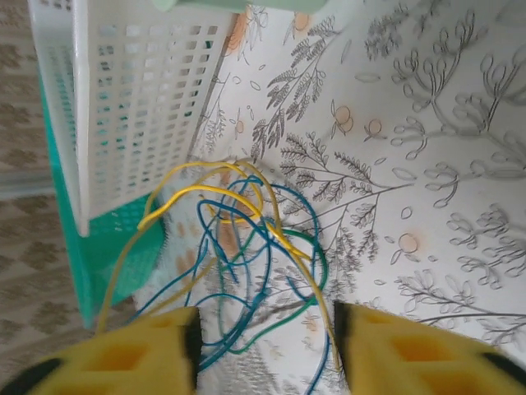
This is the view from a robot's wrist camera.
how do i move the hand so it points straight at the white basket at (145, 63), left/right and up/down
Tell me briefly. -> Shift 7.3 centimeters to the left and 6.3 centimeters up.
how much distance between gripper fingers and the teal basket at (92, 254)
Tell me briefly. -> About 31.6 centimeters straight-line.
what depth is the white basket at (145, 63) at
Tell me briefly. -> Looks like 19.4 centimeters.
